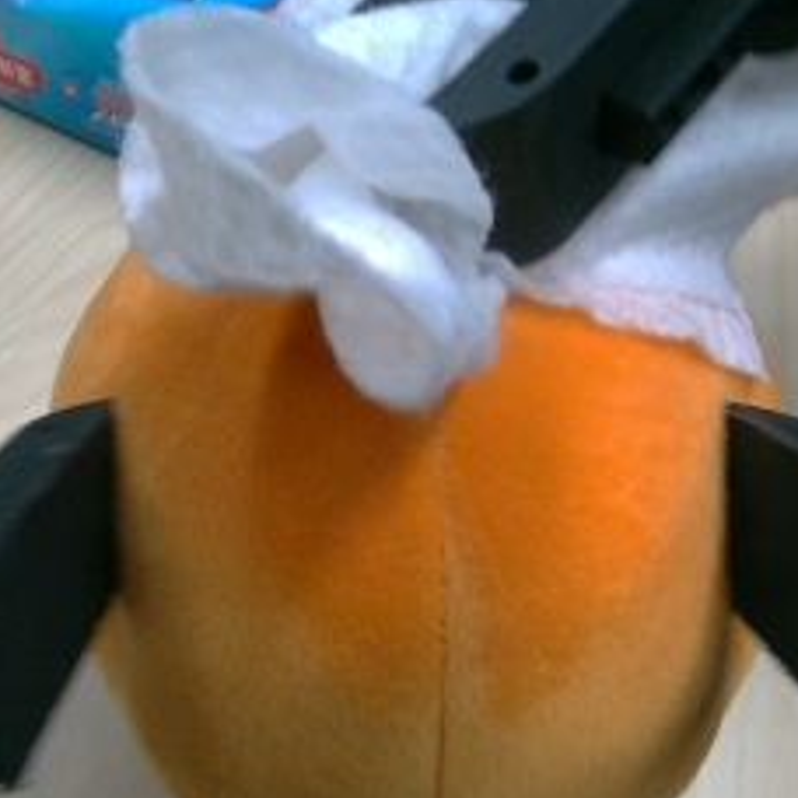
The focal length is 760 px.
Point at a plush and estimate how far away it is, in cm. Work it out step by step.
Position in the image: (421, 628)
Edge pixels: (119, 527), (725, 585)
Span in the image = √((725 − 119)² + (585 − 527)²) = 609 px
True span ≈ 6.5 cm
Depth = focal length × true span ÷ span in the image = 760 × 6.5 ÷ 609 = 8.1 cm
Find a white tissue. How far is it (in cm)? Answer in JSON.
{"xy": [257, 120], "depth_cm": 5.4}
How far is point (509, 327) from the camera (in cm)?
7.7
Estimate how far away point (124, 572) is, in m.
0.083
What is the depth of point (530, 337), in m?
0.076
